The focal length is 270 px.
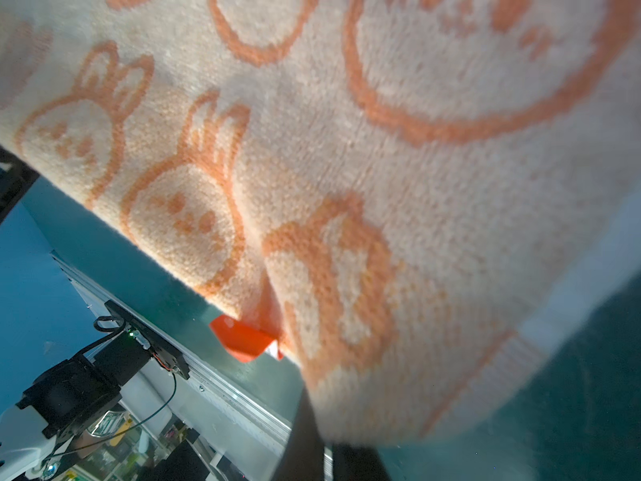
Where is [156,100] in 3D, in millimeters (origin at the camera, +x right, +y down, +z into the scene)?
(-59, -47, 94)

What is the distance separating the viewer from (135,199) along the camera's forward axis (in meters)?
0.097

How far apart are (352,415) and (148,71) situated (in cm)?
12.3

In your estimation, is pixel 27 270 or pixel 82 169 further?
pixel 27 270

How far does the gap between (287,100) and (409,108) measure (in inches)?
1.30

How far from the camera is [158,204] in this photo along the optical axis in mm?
95

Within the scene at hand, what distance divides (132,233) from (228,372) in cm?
27.7

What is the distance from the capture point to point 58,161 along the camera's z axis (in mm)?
106

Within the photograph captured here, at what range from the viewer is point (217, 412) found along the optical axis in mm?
488

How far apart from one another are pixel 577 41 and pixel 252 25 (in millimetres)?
75

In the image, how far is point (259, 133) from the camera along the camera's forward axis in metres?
0.078

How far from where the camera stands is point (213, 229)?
0.092 m

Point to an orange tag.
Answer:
[243,338]

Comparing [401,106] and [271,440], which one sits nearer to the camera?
[401,106]

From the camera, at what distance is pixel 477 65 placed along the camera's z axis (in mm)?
54

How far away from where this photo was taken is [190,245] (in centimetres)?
9.4

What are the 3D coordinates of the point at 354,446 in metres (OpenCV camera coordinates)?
(0.008, 0.043, 0.063)

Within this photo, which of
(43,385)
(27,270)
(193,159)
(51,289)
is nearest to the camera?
(193,159)
